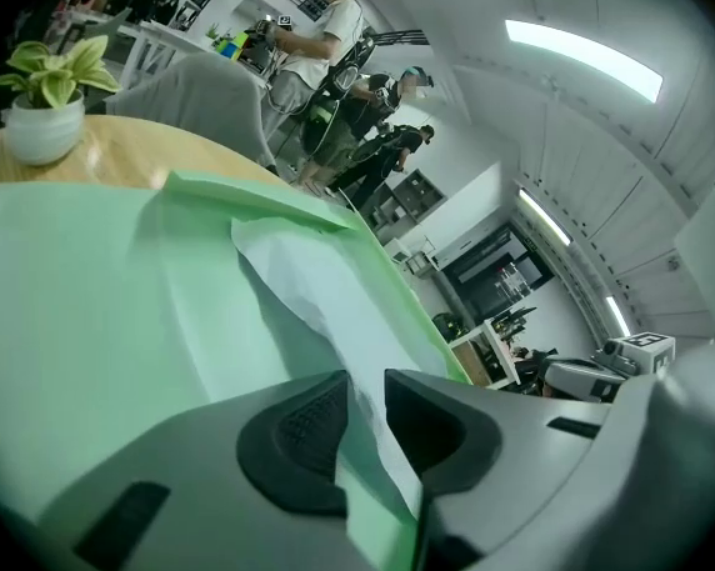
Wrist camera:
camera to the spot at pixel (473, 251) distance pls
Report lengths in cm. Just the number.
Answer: 451.8
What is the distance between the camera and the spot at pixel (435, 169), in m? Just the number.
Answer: 2.795
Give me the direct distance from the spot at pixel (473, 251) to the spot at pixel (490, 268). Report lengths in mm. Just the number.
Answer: 633
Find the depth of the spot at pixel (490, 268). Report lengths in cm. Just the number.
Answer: 423.2
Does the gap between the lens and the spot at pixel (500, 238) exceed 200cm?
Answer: yep
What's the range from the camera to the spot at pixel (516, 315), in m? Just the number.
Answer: 1.750
